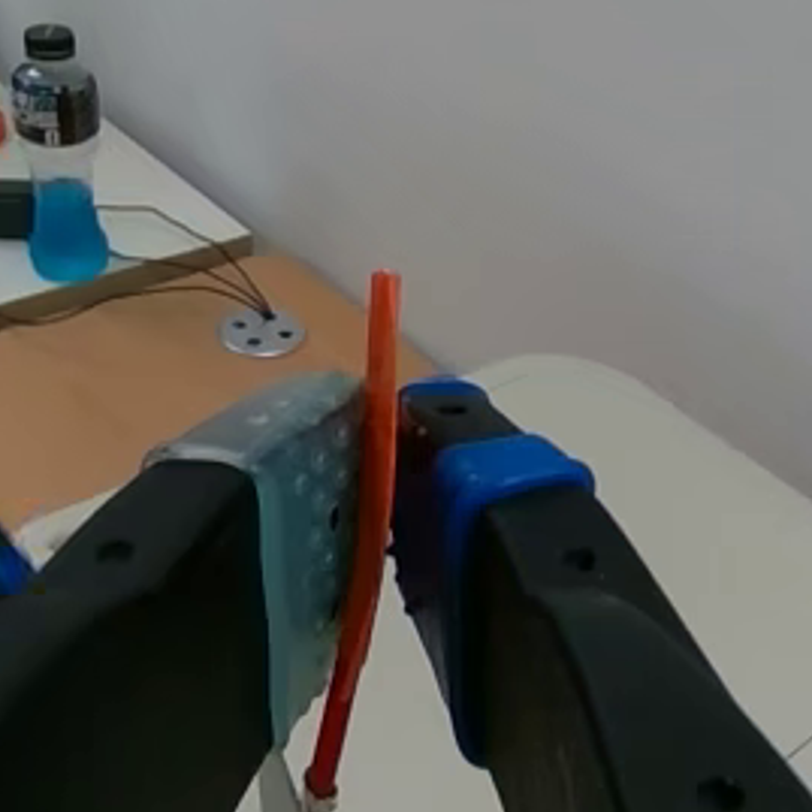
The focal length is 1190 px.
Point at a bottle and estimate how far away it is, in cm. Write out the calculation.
Position in the image: (52, 92)
Endpoints: (52, 24), (65, 281)
Size in the image = √((65 − 52)² + (281 − 24)²) = 257 px
Physical size ≈ 22.7 cm
Distance from the camera = focal length × physical size / size in the image = 1190 × 22.7 / 257 = 105.1 cm
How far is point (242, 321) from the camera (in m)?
1.061
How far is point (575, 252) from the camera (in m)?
0.872
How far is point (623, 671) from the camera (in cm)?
7.6
